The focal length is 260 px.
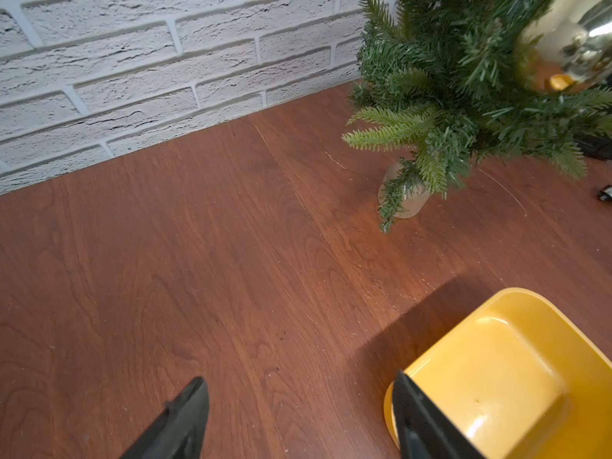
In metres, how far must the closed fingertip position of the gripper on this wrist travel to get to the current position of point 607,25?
0.233

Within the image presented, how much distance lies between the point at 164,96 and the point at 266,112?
0.606 feet

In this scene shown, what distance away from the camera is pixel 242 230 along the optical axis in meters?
0.405

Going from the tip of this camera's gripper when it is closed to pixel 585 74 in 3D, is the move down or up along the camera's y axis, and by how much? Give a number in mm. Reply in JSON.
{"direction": "up", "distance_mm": 139}

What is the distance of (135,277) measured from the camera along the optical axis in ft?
1.181

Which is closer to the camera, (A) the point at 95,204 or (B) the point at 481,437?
(B) the point at 481,437

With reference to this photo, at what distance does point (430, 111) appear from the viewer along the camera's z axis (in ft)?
0.877

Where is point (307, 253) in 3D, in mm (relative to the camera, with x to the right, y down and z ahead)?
(2, 35, 393)

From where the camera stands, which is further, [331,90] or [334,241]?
[331,90]

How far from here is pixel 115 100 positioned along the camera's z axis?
42.1 cm

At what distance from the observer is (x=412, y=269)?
0.391 m

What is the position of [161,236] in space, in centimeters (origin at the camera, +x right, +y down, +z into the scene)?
(-22.1, 1.1, 39.1)

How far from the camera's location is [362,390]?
313 mm

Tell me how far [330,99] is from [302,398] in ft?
1.724

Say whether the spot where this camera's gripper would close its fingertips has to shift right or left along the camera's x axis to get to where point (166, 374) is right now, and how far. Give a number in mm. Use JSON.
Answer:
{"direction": "left", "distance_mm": 169}

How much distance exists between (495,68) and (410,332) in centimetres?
28.9

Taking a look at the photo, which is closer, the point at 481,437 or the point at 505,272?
the point at 481,437

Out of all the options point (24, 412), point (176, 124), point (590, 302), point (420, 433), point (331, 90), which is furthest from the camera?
point (331, 90)

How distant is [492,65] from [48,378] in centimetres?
53.1

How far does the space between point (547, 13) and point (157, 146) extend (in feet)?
1.722

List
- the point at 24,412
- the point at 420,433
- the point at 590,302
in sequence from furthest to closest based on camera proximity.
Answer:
the point at 590,302, the point at 24,412, the point at 420,433

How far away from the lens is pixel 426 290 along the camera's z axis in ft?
1.235

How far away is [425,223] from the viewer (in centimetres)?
42.9

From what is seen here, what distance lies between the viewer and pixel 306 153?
1.600 ft

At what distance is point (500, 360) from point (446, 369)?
74mm

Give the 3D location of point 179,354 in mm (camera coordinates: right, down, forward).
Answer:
(-160, 148, 318)

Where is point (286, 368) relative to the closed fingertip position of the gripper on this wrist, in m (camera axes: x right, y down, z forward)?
(-0.023, 0.110, 0.225)
